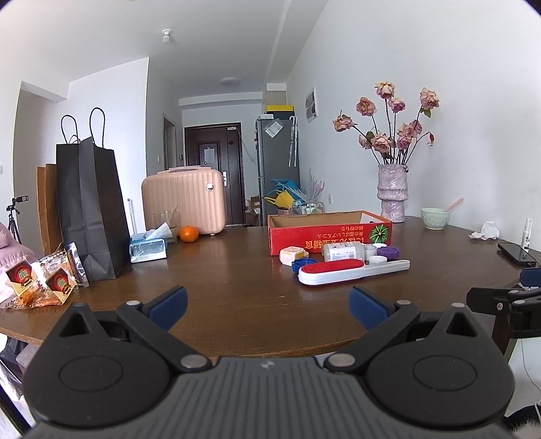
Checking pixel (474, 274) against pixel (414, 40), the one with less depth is pixel (474, 274).
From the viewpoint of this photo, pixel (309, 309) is 34.6 cm away.
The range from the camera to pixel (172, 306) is 11.4 cm.
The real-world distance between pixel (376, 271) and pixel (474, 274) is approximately 21.9 cm.
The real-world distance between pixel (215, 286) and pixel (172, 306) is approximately 33.8 cm.
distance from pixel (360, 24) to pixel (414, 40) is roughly 60.1 cm
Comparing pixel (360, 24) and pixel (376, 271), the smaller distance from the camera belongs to pixel (376, 271).
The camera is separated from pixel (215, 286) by 44.1 cm.
